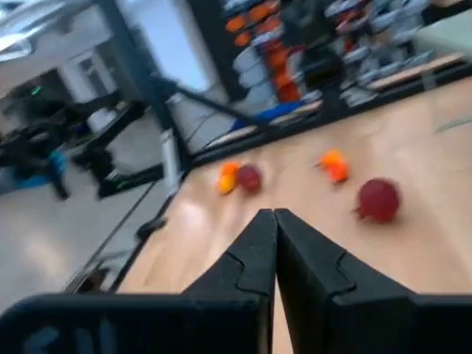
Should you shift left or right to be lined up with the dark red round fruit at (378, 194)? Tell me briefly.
I'd say right.
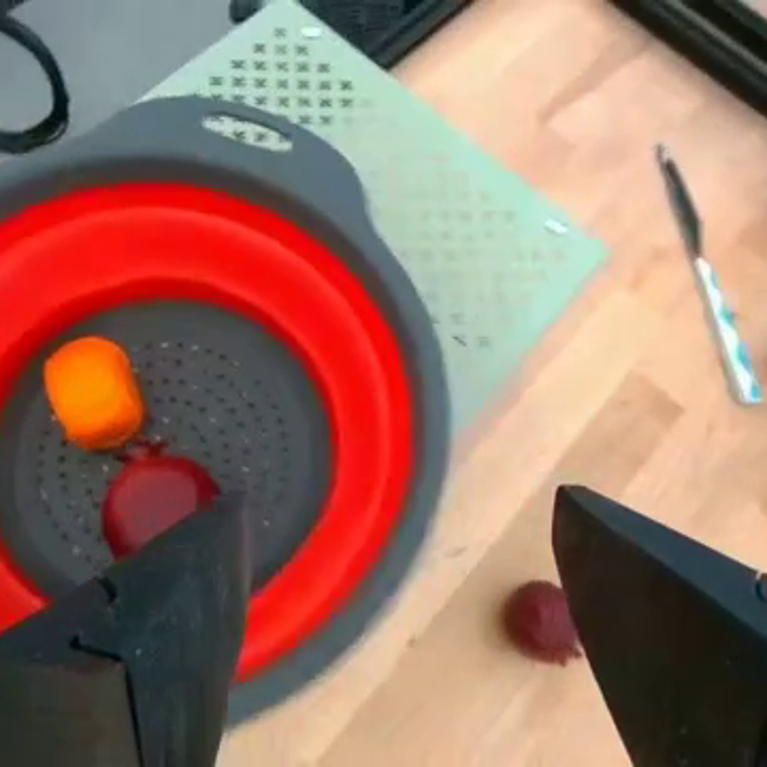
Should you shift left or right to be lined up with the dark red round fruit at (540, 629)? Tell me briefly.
I'd say right.
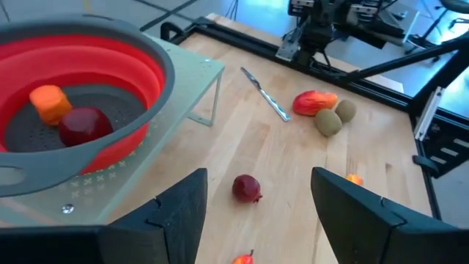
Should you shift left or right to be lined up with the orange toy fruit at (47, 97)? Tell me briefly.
I'd say left.
